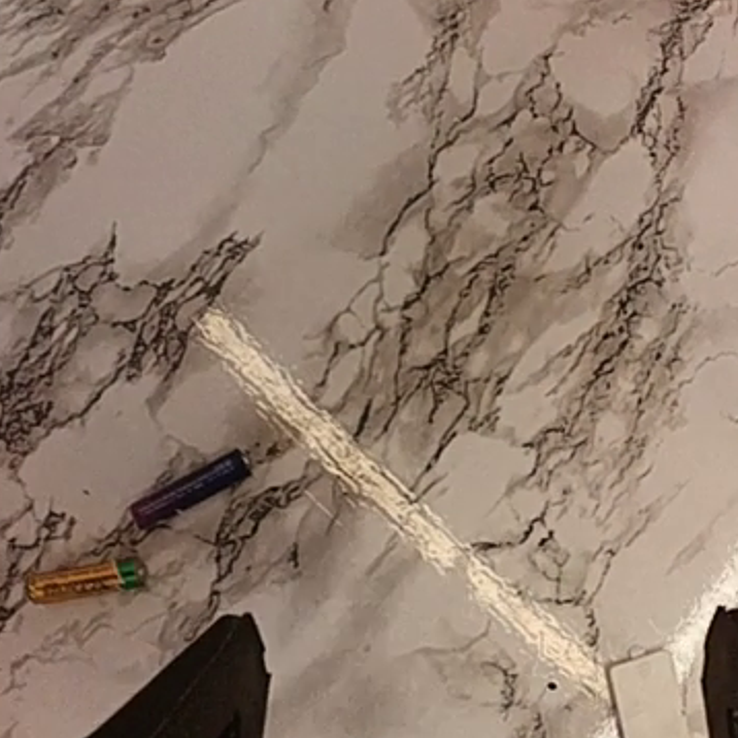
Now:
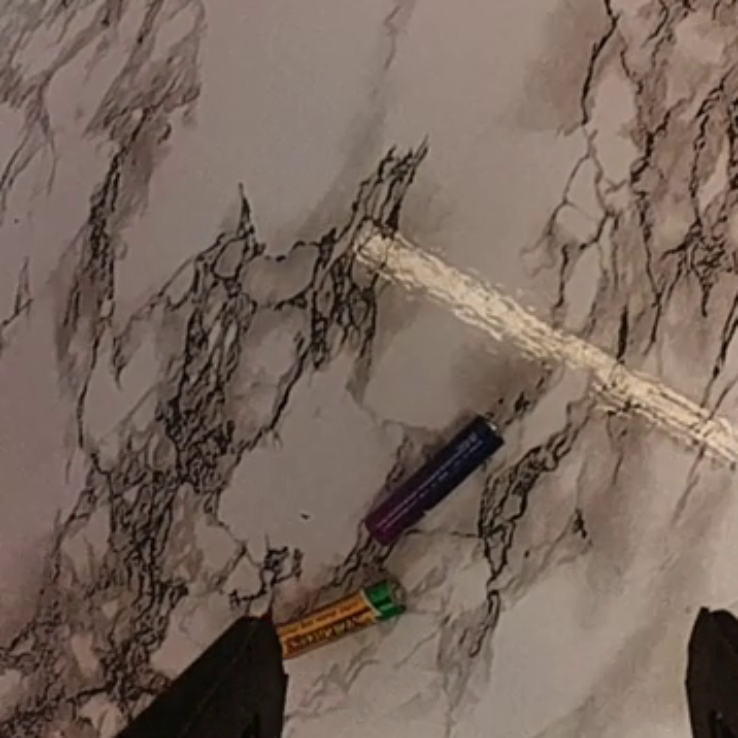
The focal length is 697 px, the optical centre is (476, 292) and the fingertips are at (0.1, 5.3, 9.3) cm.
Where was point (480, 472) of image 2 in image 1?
[228, 493]
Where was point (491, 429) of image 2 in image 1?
[244, 462]
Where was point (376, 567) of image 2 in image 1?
[130, 548]
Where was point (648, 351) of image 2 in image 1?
[379, 437]
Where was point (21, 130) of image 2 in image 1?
out of view
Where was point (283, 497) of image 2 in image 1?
[73, 472]
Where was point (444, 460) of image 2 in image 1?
[201, 474]
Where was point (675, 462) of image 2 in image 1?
[379, 528]
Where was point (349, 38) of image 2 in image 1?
[231, 137]
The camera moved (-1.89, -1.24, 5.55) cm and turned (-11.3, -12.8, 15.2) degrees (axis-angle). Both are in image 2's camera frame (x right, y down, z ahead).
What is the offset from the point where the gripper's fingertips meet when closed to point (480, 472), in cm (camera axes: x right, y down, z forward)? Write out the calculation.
In image 1: (228, 493)
Lens distortion: too large to triangulate
Depth by eye ≈ 18.3 cm
Right of the camera = (x - centre x) · depth / focal length = (480 - 476) · 18.3 / 697 = 0.1 cm
Down from the camera = (y - centre y) · depth / focal length = (472 - 292) · 18.3 / 697 = 4.7 cm
From the fingertips = (right, down, depth) - fingertips = (0.1, 4.7, 18.3) - (0.1, 5.3, 9.3) = (0.0, -0.6, 9.0) cm
Between the fingers? no
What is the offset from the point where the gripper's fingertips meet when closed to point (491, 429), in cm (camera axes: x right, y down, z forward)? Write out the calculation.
In image 1: (244, 462)
Lens distortion: too large to triangulate
Depth by eye ≈ 17.7 cm
Right of the camera = (x - centre x) · depth / focal length = (491 - 476) · 17.7 / 697 = 0.4 cm
Down from the camera = (y - centre y) · depth / focal length = (429 - 292) · 17.7 / 697 = 3.5 cm
From the fingertips = (right, down, depth) - fingertips = (0.4, 3.5, 17.7) - (0.1, 5.3, 9.3) = (0.3, -1.8, 8.4) cm
Between the fingers? no
